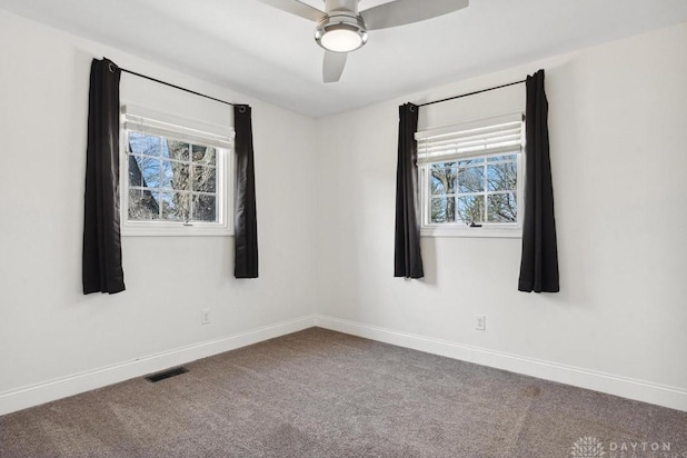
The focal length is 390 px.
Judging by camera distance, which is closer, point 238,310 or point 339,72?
point 339,72

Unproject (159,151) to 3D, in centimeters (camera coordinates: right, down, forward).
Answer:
(-154, -64, 327)

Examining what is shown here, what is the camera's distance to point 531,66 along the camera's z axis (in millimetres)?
3103

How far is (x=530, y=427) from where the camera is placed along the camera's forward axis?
89.0 inches

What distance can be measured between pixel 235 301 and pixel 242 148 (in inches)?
56.9

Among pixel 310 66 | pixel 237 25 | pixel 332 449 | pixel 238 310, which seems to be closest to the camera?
pixel 332 449

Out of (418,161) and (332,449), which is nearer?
(332,449)

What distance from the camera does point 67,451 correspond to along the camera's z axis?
77.7 inches

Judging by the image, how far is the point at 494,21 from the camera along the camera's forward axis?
2511 millimetres

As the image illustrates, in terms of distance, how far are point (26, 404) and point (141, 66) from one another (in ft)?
8.10

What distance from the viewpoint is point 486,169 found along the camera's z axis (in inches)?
136

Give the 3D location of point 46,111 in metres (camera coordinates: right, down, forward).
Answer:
(-1.95, -0.77, 2.56)

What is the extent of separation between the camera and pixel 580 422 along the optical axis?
2.32 metres

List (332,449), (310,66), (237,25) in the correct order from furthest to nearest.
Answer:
(310,66)
(237,25)
(332,449)

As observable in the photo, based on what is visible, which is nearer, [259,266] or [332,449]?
[332,449]

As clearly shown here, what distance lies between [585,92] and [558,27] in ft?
1.86

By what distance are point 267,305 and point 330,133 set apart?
202 centimetres

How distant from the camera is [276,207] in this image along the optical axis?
4.15 metres

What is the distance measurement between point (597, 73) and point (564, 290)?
1.58 meters

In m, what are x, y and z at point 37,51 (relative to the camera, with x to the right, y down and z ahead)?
(-1.99, -1.15, 2.53)

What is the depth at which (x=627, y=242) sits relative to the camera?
2.71 m

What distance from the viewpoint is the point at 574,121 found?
9.57 feet

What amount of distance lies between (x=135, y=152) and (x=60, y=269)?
1.03m
